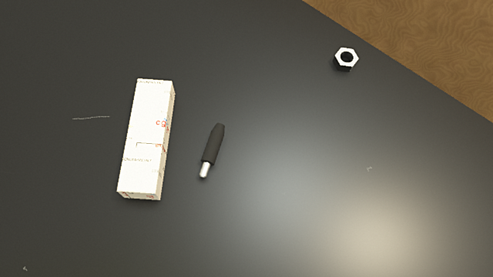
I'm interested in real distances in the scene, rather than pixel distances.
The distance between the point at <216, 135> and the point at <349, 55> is 126 mm.
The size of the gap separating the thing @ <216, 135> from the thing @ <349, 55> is 102 mm.
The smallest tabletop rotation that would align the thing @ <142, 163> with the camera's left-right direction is 87°.
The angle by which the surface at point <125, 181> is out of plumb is 90°.
